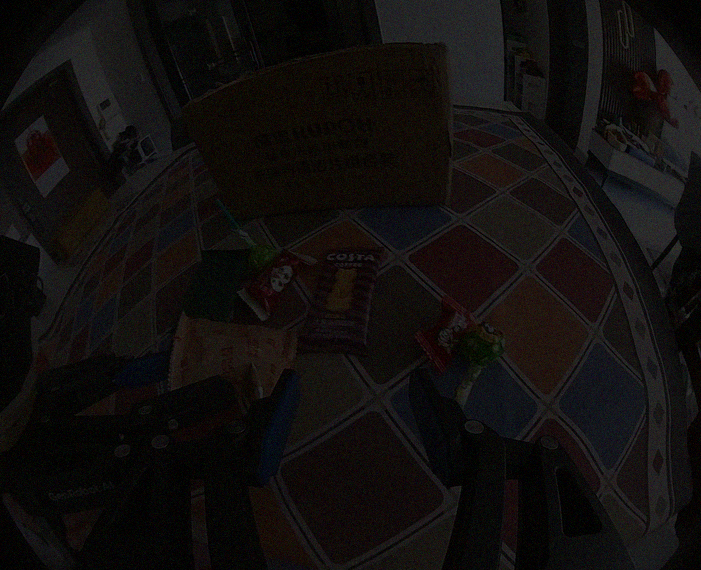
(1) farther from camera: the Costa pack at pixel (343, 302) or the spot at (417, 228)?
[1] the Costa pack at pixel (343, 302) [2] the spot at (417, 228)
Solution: 2
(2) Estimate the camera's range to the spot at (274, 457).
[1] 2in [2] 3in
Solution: 2
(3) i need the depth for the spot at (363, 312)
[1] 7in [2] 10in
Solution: 1
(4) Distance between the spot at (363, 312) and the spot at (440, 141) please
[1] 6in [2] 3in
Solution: 1
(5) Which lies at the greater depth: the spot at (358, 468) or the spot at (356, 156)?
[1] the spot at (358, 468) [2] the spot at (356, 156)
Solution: 2
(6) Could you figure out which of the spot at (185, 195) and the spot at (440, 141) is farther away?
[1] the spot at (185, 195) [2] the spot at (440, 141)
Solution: 1
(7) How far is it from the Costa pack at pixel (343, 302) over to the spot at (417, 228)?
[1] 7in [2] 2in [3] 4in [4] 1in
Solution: 3
